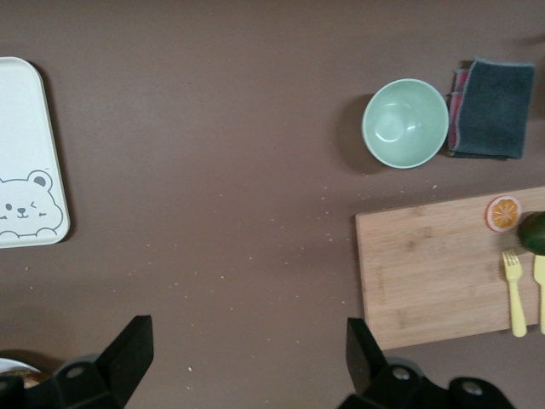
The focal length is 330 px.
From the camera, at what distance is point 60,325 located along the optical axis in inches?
21.02

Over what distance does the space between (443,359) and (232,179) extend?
0.478 metres

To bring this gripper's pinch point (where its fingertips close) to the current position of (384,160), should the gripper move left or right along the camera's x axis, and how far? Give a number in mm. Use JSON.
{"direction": "right", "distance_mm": 167}

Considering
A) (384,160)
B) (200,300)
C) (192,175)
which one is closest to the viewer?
(384,160)

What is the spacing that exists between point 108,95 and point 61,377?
1.527 feet

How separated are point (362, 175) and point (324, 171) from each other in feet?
0.199

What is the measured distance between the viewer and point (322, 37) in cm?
47.5

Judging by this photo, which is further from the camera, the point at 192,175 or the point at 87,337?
the point at 87,337

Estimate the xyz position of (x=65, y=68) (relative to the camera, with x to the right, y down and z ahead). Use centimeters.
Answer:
(-29.9, -19.7, 46.8)

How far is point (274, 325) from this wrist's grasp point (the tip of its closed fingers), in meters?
0.409

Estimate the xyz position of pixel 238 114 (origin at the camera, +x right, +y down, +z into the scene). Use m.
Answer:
(-0.054, -0.135, 0.489)

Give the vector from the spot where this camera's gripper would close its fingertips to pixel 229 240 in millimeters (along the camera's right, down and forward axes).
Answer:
(-60, -5, 357)

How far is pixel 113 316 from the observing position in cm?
53.5

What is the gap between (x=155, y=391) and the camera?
0.562 metres

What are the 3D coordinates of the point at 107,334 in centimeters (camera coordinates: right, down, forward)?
(-27.6, 21.3, 54.0)

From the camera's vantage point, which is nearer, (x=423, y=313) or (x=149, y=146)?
(x=149, y=146)

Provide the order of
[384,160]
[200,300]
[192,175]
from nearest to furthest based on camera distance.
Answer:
[384,160] → [192,175] → [200,300]

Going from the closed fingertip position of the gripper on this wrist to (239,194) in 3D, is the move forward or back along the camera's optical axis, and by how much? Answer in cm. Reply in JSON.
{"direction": "forward", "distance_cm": 34.6}

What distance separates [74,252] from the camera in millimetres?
514

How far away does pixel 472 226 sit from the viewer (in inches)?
20.45

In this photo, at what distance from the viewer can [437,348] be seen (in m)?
0.566

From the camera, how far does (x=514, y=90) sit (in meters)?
0.485

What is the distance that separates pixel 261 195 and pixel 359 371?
398 mm

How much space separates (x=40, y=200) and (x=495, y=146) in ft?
2.264

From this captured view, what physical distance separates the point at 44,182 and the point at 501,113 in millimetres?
692

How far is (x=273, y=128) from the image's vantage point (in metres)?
0.494
